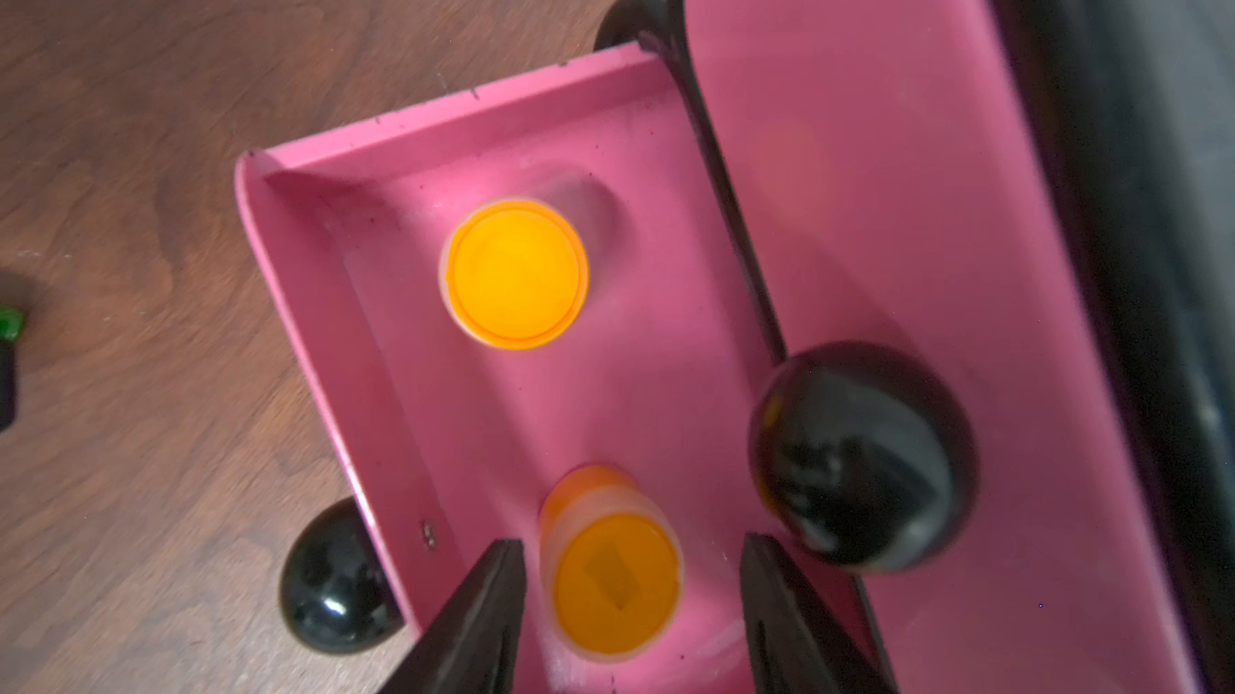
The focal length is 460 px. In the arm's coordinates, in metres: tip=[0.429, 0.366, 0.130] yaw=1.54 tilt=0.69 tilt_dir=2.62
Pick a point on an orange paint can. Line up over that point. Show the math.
Orange paint can: pixel (512, 275)
Going straight down, the gripper lands at: (627, 554)
Error right in the picture ≈ -0.027 m
Error up in the picture ≈ 0.057 m
Picture right, in the arm's axes = (cos(yaw), sin(yaw)) = (cos(1.54), sin(1.54)) = (0.031, 1.000)
Picture up, in the arm's axes = (-sin(yaw), cos(yaw)) = (-1.000, 0.031)
Move = error right × picture right + error up × picture up = -0.027 × (0.031, 1.000) + 0.057 × (-1.000, 0.031) = (-0.058, -0.025) m
Goal = tip + move = (0.429, 0.366) + (-0.058, -0.025) = (0.371, 0.341) m
Distance to move = √((-0.058)² + (-0.025)²) = 0.063 m
Lined up already (within 0.02 m)? 0.063 ≥ 0.02, so no
